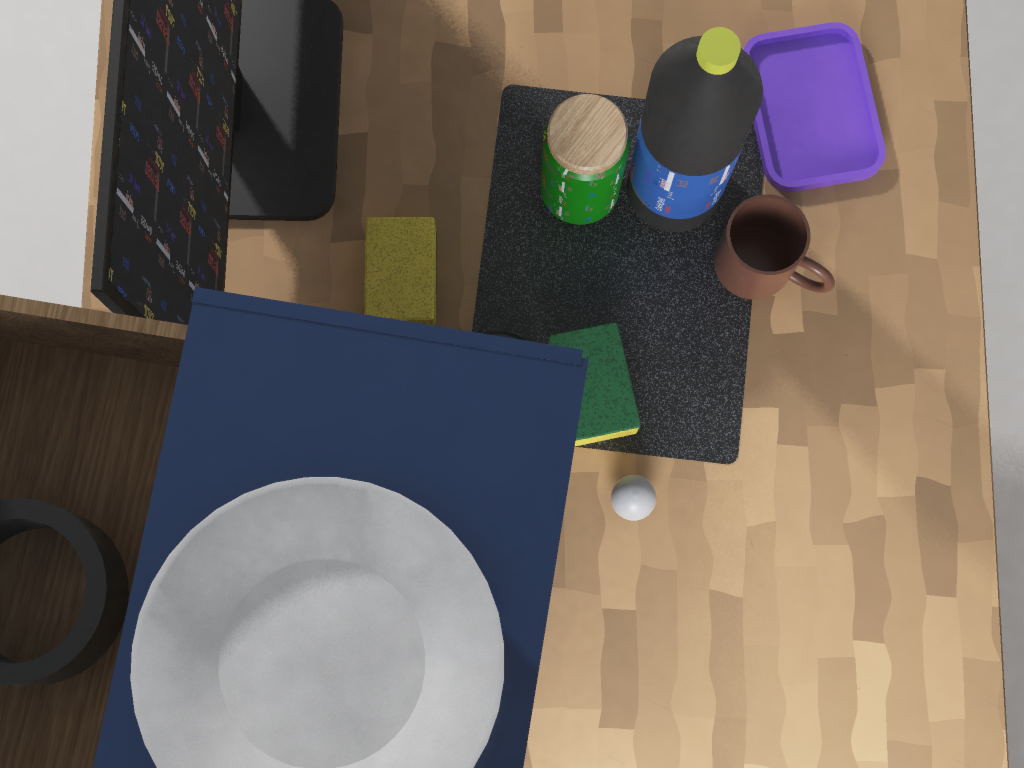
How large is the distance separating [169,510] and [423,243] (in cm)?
64.2

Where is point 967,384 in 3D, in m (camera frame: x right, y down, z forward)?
(0.411, 0.000, 1.363)

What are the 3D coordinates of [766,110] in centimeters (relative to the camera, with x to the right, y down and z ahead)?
(23.7, -25.5, 141.1)

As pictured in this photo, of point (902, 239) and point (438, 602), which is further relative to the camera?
point (902, 239)

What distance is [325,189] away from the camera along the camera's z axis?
4.553 ft

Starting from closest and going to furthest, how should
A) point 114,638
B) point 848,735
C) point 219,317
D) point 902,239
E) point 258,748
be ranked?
point 258,748, point 219,317, point 114,638, point 848,735, point 902,239

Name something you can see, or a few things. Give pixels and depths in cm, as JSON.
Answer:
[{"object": "monitor", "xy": [190, 139], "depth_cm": 114.6}, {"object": "mug", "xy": [767, 247], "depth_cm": 138.3}]

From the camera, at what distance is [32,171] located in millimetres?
2217

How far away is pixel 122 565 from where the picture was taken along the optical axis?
842 millimetres

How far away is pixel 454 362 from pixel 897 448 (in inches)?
27.87

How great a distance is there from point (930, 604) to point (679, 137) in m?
0.478

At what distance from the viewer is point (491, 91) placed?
141.8 cm

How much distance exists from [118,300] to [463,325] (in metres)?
0.469

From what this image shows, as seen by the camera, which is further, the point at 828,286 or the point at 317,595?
the point at 828,286

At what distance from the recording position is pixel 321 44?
1.416m

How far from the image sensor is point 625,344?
136.9cm

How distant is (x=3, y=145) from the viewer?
7.299 feet

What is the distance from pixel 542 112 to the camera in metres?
1.412
